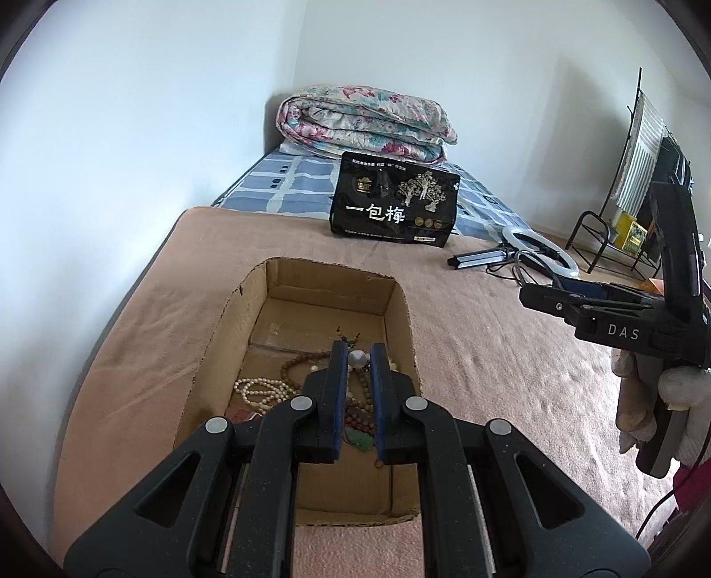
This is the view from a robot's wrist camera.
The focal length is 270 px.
Tell me: the spot at (336, 202) or the spot at (452, 97), which is nearer the camera?
Answer:
The spot at (336, 202).
nearer the camera? the spot at (253, 291) or the spot at (353, 228)
Answer:
The spot at (253, 291) is closest.
How far back from the lens is the spot at (539, 114), in inches?
Answer:
Looks like 50.5 inches.
